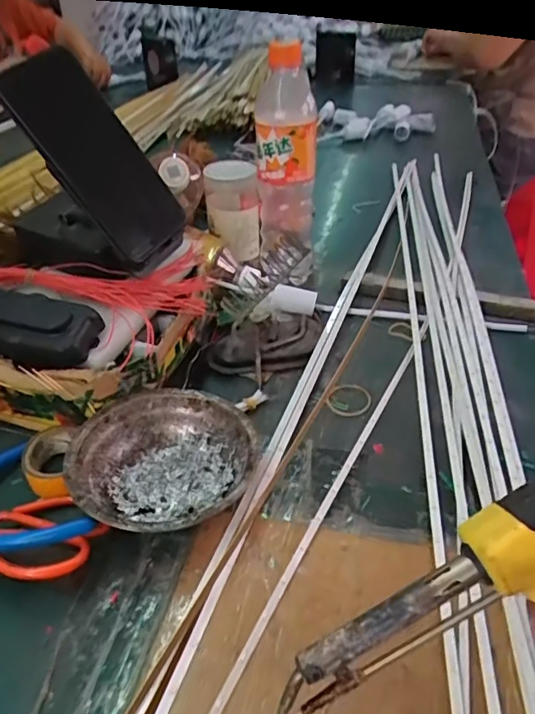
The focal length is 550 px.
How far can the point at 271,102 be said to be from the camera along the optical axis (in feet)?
1.762

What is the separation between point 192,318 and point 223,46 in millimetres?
1875

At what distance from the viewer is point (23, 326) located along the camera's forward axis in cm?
41.6

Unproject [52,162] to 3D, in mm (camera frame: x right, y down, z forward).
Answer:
(-162, -146, 417)

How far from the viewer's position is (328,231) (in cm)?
81.5

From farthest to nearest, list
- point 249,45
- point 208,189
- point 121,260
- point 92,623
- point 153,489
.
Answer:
point 249,45 > point 208,189 > point 121,260 > point 153,489 > point 92,623

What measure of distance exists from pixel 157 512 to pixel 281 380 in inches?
6.72

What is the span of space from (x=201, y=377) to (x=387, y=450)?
7.03 inches

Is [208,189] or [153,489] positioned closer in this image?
[153,489]

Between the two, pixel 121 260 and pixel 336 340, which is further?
pixel 336 340

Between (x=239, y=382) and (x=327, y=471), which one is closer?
(x=327, y=471)

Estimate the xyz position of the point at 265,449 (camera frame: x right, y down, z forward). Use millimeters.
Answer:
(-2, 70, 421)

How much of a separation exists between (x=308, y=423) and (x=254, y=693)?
207 millimetres

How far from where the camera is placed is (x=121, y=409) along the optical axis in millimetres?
418

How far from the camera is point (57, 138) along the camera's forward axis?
1.360 ft

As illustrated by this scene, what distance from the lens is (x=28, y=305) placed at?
17.20 inches

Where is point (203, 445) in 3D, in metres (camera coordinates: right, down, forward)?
(-0.049, 0.067, 0.421)

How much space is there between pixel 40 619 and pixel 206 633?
10.1cm

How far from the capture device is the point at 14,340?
1.372 ft

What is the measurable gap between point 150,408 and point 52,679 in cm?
18.8

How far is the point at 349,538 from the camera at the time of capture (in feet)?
1.184

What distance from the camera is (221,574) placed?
13.09 inches

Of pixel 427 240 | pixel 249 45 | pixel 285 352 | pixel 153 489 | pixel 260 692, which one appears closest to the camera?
pixel 260 692
